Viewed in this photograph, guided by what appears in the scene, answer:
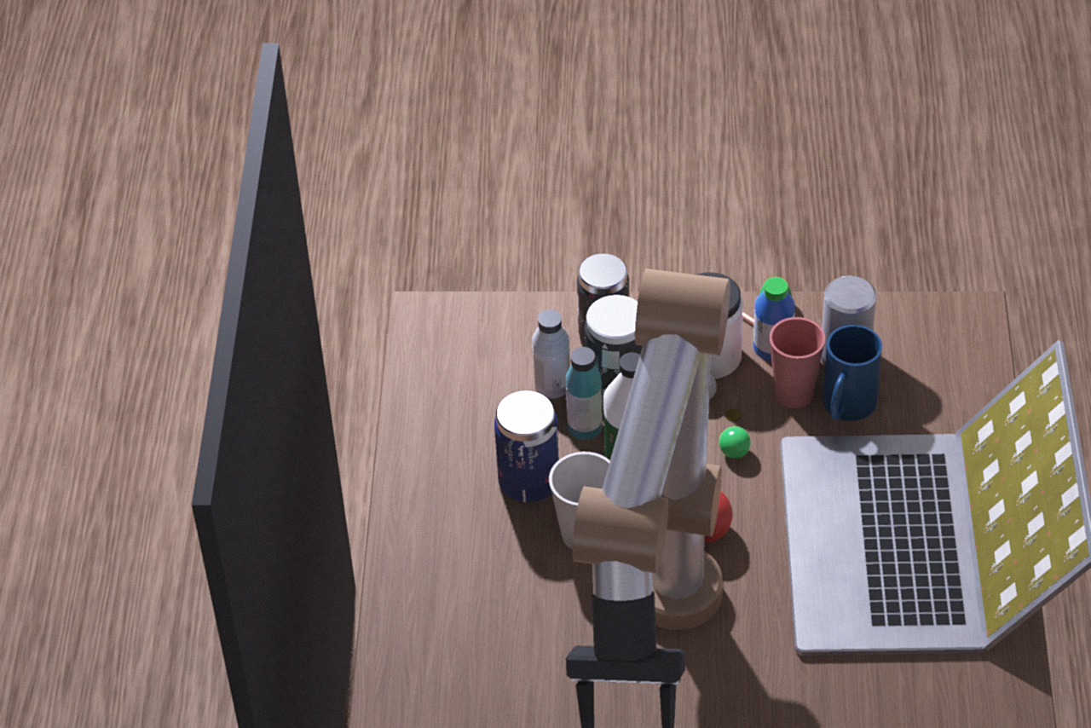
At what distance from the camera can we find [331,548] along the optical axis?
3.74 m

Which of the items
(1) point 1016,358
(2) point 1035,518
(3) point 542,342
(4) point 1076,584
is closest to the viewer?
(2) point 1035,518

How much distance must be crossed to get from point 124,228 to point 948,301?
168.6 cm

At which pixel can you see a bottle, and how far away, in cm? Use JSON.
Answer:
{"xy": [584, 395], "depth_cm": 328.3}

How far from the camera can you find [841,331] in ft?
10.89

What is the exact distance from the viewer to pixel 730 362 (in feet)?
11.12

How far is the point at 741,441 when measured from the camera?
3.29 metres

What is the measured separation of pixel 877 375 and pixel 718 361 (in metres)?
0.21

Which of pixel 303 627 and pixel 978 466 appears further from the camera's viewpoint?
pixel 303 627

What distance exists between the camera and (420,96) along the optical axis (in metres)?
4.79

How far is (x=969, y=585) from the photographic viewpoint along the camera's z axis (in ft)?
10.37

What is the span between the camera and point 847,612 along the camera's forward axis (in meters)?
3.14

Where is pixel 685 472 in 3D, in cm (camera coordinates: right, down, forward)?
(15.8, 12.2, 296.6)

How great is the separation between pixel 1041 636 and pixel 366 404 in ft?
4.89

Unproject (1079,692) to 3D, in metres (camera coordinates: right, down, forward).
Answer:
(0.786, 0.484, 3.879)

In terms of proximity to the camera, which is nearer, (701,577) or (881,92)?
(701,577)

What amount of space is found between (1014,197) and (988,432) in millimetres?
1396

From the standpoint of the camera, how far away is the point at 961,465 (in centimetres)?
327.9
